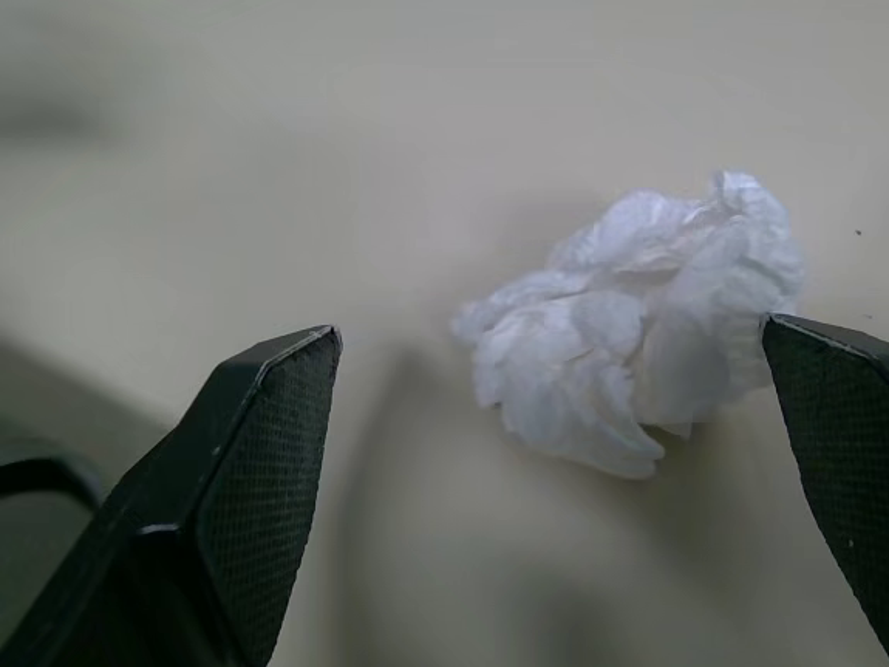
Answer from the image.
By my estimate, the crumpled white tissue is 9.9 cm from the camera.
The crumpled white tissue measures 3.8 cm across.
In real life, the crumpled white tissue is about 5.7 cm long.
